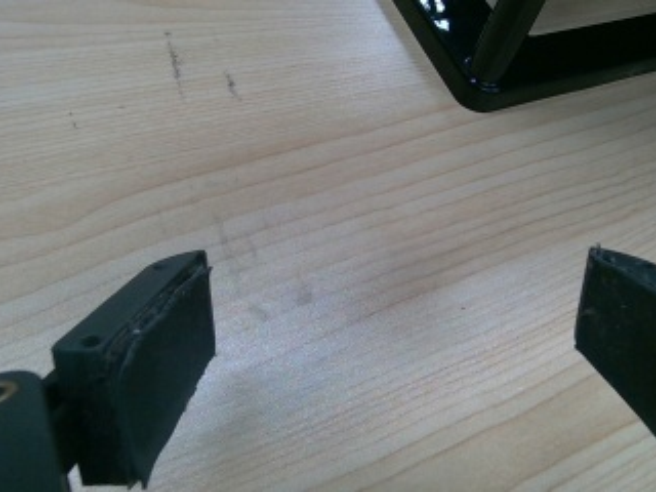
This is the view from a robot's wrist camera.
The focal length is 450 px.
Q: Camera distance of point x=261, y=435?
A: The distance between the lens and point x=261, y=435 is 13.4 cm.
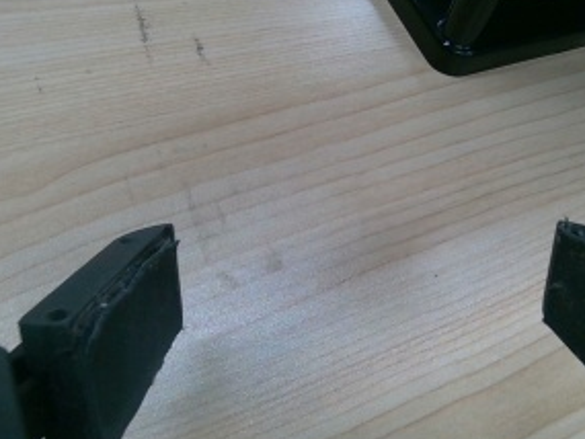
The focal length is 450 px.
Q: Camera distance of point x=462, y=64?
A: The distance between the lens and point x=462, y=64 is 19.0 cm.
